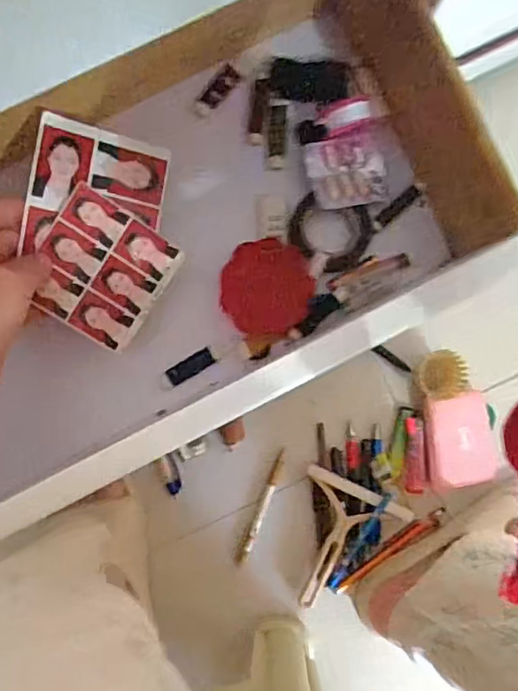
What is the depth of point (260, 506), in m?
0.639
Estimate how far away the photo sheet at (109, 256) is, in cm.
40.8
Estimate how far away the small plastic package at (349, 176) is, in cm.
45.5
